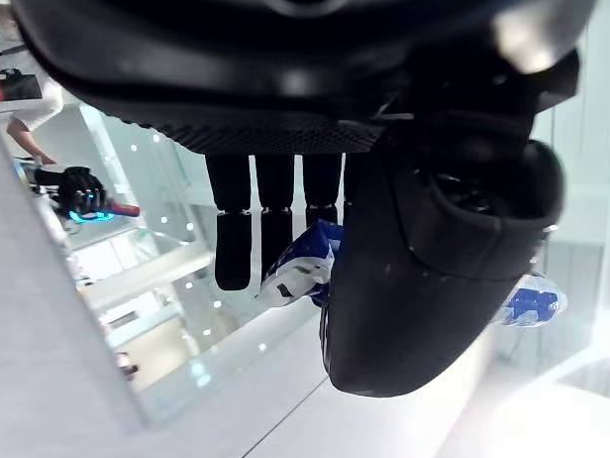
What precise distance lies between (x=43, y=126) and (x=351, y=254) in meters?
0.491

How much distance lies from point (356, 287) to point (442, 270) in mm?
19

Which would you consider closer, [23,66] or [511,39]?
[511,39]

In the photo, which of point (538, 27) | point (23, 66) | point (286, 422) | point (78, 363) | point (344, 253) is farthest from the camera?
point (286, 422)

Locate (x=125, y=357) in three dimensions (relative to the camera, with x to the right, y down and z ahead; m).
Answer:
(-0.293, 0.209, 0.494)

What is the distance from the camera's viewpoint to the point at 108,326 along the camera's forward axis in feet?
1.547

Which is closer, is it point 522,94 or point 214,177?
point 522,94

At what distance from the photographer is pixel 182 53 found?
45mm

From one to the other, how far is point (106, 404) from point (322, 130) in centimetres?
61.4

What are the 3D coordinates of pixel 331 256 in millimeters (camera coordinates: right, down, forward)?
(9, 9, 99)

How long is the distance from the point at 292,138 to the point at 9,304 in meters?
0.516

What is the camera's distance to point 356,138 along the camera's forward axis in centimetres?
7.2

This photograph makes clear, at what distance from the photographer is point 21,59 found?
37.3 cm

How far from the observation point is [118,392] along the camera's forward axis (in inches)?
19.53

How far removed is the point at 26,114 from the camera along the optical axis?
0.382 metres

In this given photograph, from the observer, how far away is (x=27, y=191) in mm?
395

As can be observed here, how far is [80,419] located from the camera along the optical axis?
0.466 metres

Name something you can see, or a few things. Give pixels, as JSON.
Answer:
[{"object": "blue-and-white toothpaste tube", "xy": [301, 273]}]
